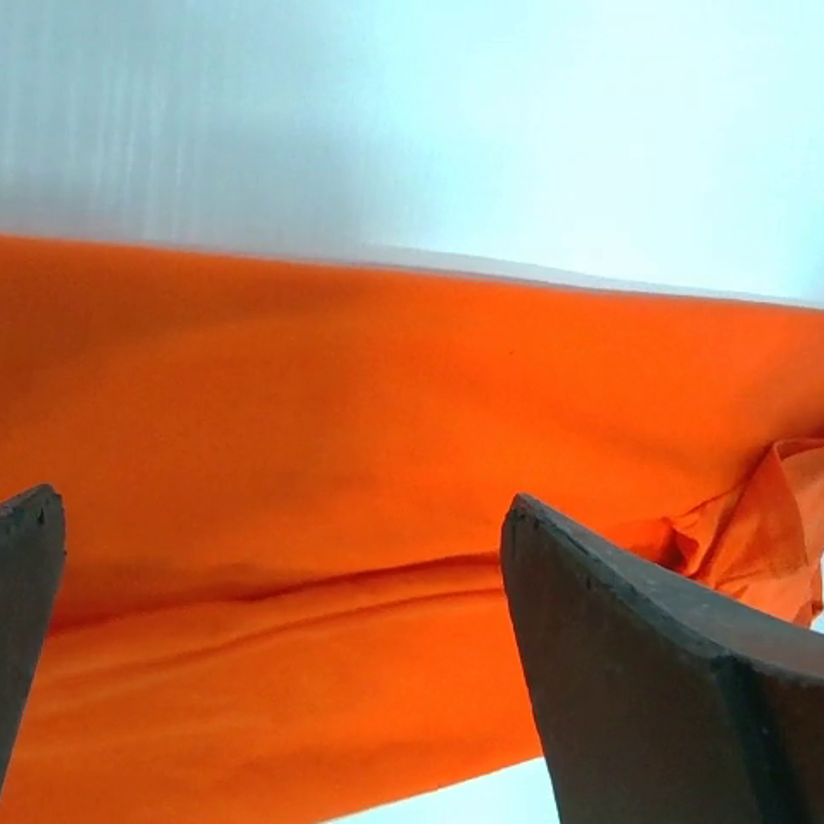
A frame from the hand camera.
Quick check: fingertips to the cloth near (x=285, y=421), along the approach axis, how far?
~5.3 centimetres
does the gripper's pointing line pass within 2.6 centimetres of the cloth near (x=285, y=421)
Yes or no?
no
